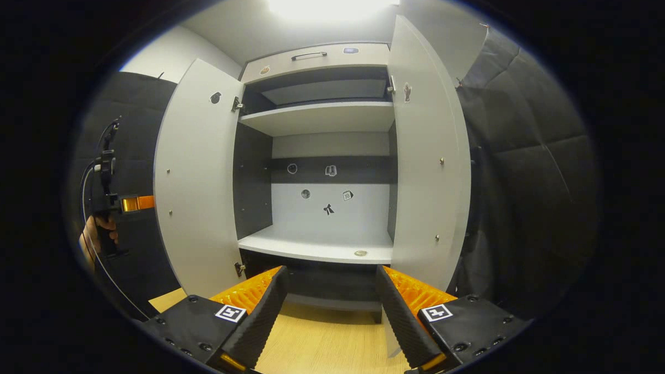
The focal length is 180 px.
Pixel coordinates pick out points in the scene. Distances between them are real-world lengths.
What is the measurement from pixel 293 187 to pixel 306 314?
23.49 inches

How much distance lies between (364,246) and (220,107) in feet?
2.250

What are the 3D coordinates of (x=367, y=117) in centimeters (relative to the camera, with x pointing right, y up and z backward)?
(10.6, 24.2, -49.5)

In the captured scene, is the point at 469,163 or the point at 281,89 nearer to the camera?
the point at 469,163

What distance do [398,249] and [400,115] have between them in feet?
1.194

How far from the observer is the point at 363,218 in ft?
2.382

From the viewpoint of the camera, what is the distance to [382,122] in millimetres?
544

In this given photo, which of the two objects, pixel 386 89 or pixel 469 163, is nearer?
pixel 469 163

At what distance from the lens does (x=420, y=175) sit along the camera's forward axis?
261 millimetres

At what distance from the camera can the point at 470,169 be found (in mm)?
133

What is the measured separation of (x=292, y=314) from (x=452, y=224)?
24.71 inches

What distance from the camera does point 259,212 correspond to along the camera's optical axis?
2.199ft

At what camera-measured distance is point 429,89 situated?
0.175m

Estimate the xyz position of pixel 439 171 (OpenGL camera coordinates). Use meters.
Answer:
(0.131, 0.023, -0.188)

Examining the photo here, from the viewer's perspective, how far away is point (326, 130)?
2.191 feet

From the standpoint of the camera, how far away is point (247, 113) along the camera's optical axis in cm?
51.6

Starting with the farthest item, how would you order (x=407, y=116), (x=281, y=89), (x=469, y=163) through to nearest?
(x=281, y=89) > (x=407, y=116) > (x=469, y=163)
